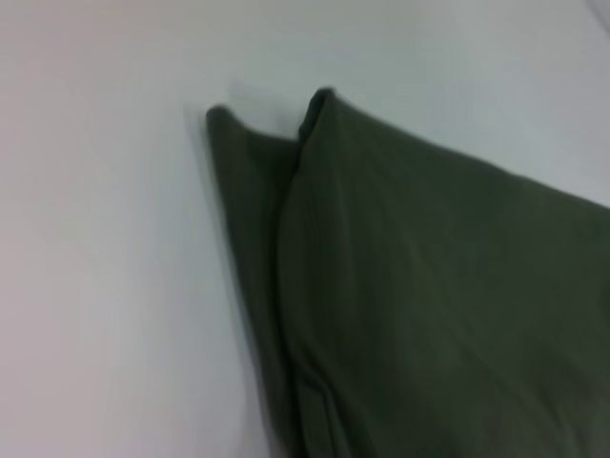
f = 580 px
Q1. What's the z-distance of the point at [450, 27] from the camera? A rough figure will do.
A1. That's 0.60 metres.

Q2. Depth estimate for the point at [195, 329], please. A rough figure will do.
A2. Approximately 0.24 metres.

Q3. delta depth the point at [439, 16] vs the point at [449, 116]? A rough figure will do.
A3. 0.12 metres behind.

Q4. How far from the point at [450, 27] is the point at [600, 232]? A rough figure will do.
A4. ~0.25 metres

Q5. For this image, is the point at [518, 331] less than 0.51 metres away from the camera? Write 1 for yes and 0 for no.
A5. 1

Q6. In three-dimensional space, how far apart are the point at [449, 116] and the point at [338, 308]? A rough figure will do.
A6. Somewhere around 0.27 metres.

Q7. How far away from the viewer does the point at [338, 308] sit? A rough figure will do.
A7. The point at [338, 308] sits about 0.27 metres away.

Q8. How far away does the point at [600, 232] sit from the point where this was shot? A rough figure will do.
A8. Somewhere near 0.52 metres.

